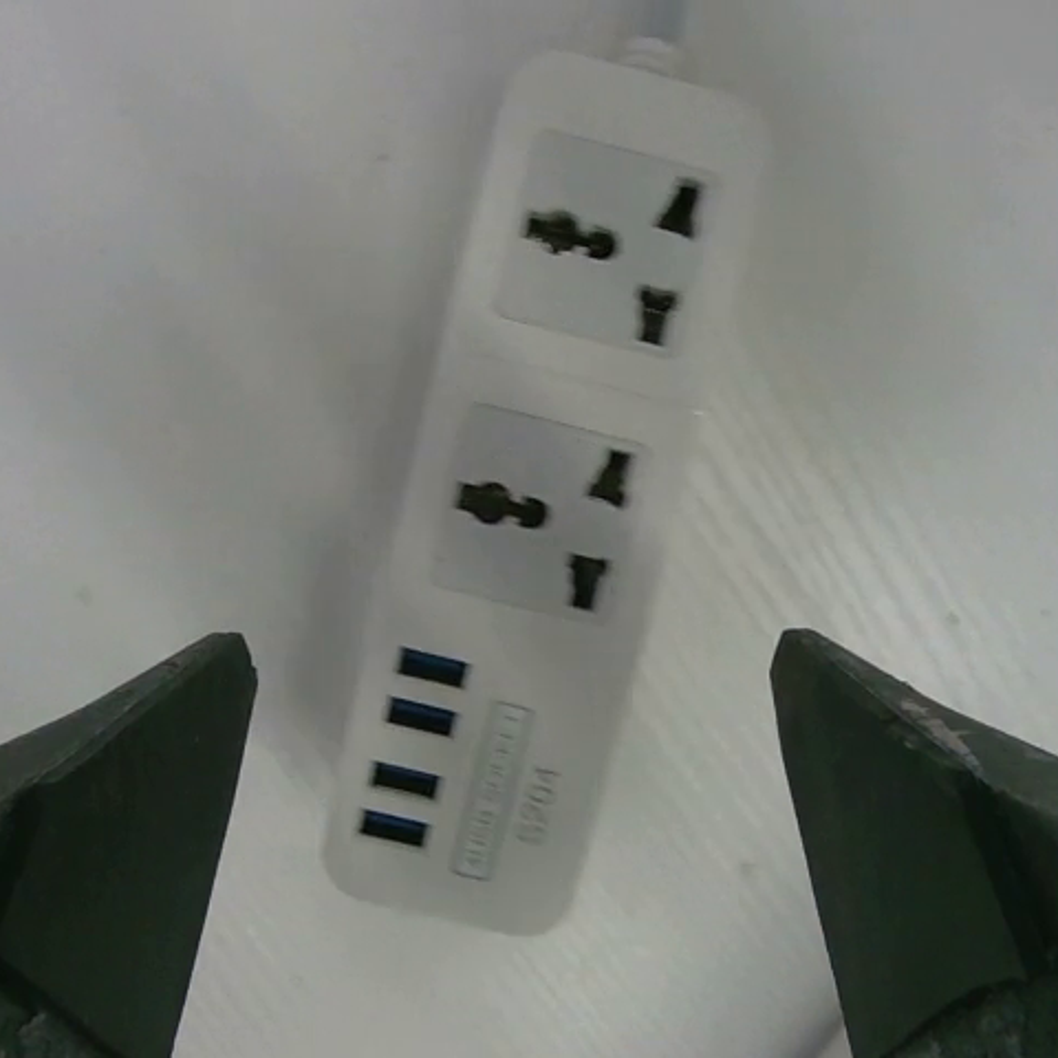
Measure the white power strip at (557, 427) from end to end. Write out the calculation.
True span ≈ 15.6 cm
Edge pixels: (432, 914), (649, 73)
Apparent span = sqrt((649 - 432)^2 + (914 - 73)^2) = 869 px
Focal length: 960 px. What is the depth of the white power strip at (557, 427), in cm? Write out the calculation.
Depth = focal length * true span / apparent span = 960 * 15.6 / 869 = 17.2 cm
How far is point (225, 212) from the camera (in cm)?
19.4
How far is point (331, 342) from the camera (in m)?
0.20
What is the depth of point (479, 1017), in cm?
21.0
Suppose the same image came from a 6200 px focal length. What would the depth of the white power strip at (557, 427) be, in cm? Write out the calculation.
Depth = focal length * true span / apparent span = 6200 * 15.6 / 869 = 111.3 cm
